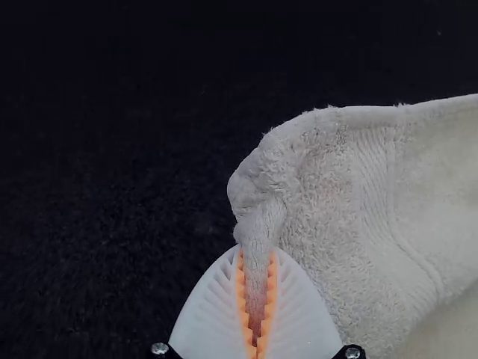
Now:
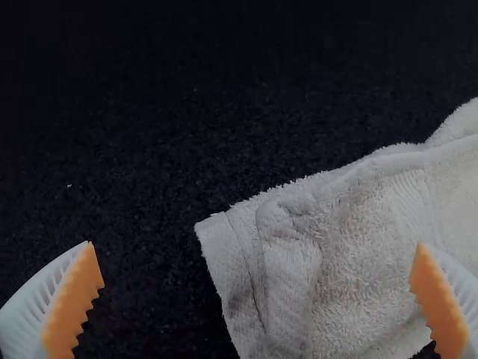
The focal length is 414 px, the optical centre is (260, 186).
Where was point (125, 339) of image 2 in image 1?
out of view
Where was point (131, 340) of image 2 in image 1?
out of view
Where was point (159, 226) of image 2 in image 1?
out of view
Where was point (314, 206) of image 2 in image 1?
moved
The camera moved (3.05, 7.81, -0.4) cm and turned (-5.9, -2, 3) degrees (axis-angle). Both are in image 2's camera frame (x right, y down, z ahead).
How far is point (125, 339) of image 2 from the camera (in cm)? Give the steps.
Same point in image 1: out of view, so can't triangulate
Depth by eye ≈ 15.6 cm
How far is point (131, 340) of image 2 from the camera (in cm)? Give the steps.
Same point in image 1: out of view, so can't triangulate
Depth by eye ≈ 15.6 cm
